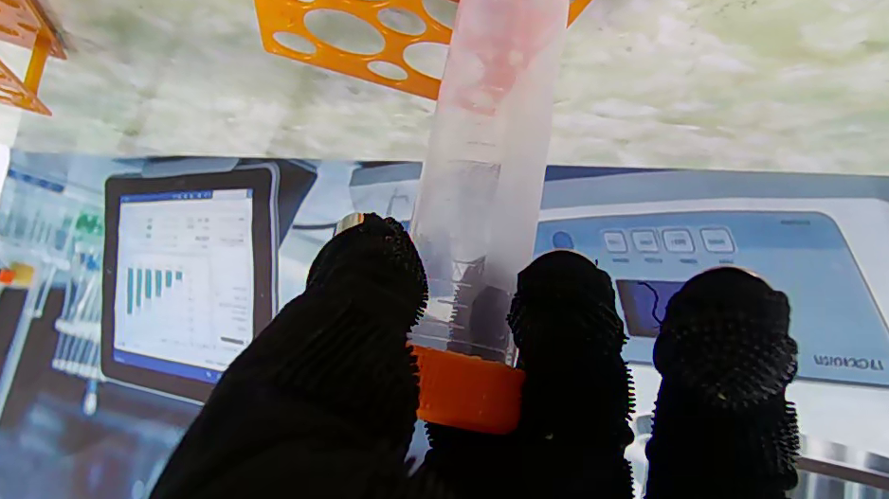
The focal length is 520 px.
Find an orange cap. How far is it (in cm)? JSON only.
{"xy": [467, 385], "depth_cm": 11.1}
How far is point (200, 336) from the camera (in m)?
0.805
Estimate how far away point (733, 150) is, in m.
0.353
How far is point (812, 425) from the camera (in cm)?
48.5
